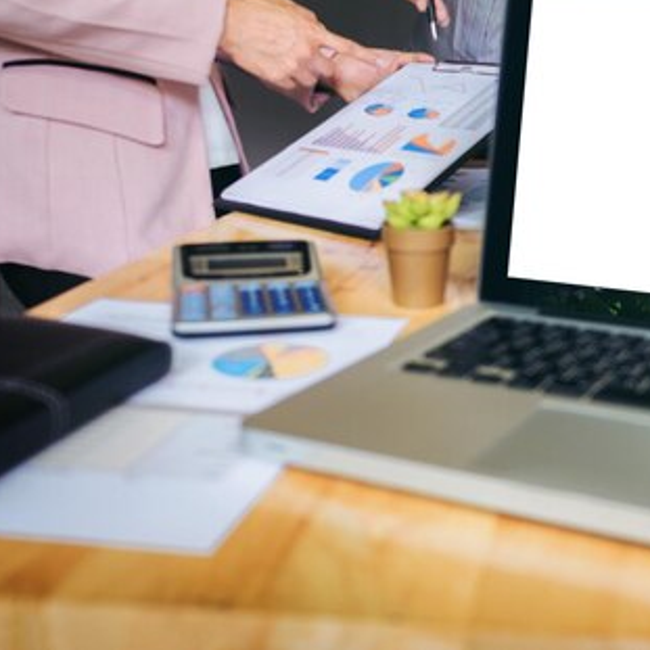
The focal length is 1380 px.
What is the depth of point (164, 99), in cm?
121.0
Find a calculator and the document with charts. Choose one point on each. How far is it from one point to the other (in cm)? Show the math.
Calculator: pixel (247, 287), depth ≈ 83.3 cm
Document with charts: pixel (375, 149), depth ≈ 111.4 cm
Difference in the image plane ≈ 10.7 cm
Depth difference = 111.4 - 83.3 = 28.1 cm
Total distance = √(difference in the image plane² + depth difference²) = √(10.7² + 28.1²) = 30.1 cm
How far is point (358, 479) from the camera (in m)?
0.619
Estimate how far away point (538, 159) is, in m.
0.802
